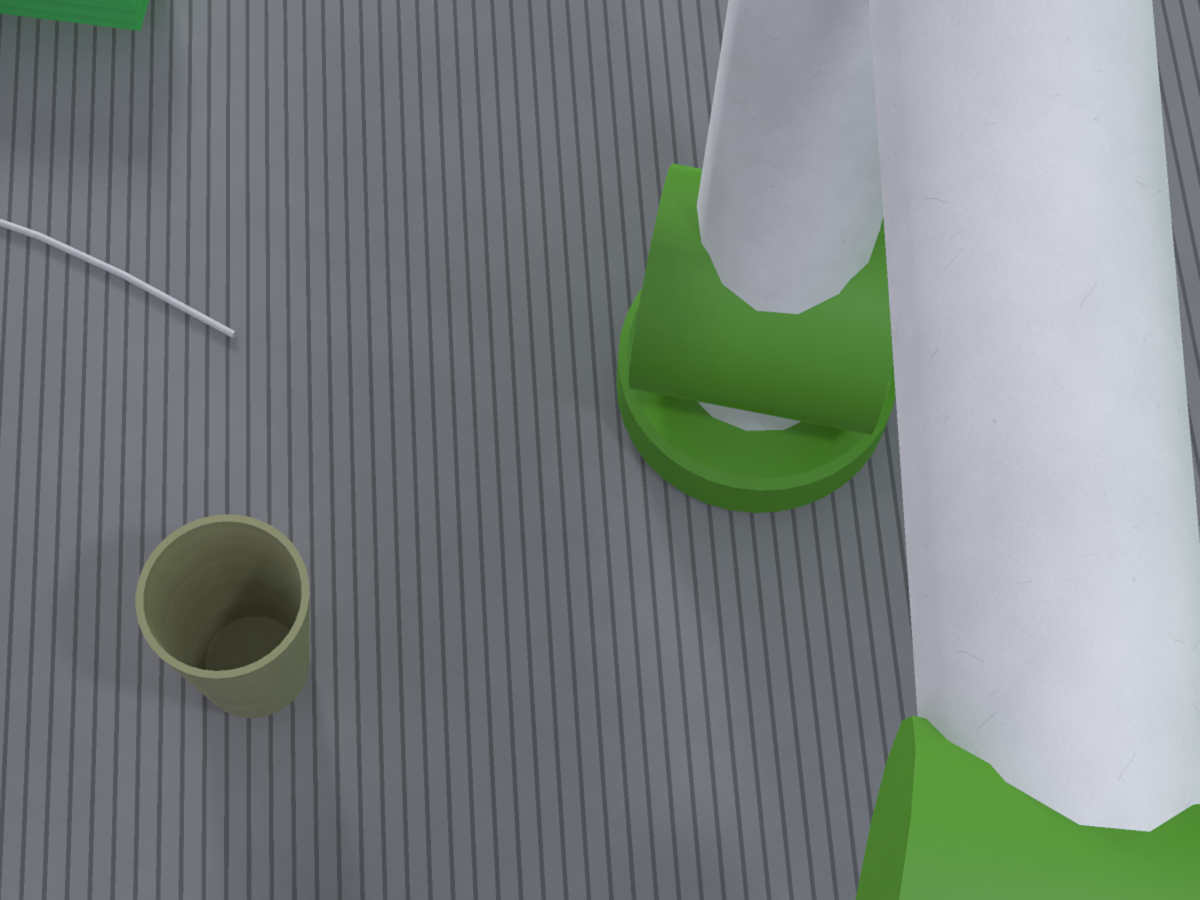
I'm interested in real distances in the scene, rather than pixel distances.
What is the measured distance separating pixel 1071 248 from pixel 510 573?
0.451 metres

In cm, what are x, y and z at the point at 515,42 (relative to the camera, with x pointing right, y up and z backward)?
(-4.2, 20.3, -102.1)

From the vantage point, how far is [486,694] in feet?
2.919

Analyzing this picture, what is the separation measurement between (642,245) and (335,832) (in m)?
0.311

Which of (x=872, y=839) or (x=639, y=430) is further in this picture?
(x=639, y=430)

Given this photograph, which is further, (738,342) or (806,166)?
(738,342)

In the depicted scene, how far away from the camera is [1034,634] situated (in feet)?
1.610

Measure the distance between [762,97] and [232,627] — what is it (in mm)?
337

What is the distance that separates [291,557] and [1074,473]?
40.2 cm

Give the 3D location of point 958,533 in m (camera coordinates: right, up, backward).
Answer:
(0.088, -0.020, -0.504)

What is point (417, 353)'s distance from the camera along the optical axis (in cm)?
95.3

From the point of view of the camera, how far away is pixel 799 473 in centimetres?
89.5

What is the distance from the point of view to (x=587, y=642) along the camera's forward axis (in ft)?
2.952

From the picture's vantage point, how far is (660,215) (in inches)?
32.56

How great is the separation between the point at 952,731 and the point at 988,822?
0.096 feet

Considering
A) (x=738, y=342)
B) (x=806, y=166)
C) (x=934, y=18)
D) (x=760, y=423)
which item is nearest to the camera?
(x=934, y=18)

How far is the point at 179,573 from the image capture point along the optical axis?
2.741 ft

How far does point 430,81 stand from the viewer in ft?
3.317

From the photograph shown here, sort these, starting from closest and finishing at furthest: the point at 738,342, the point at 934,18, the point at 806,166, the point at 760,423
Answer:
the point at 934,18 < the point at 806,166 < the point at 738,342 < the point at 760,423

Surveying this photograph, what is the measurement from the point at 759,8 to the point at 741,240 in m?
0.108

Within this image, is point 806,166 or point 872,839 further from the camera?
point 806,166

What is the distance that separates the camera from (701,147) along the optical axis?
1000mm

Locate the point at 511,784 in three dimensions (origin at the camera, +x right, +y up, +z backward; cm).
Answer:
(-3.8, -14.2, -87.4)
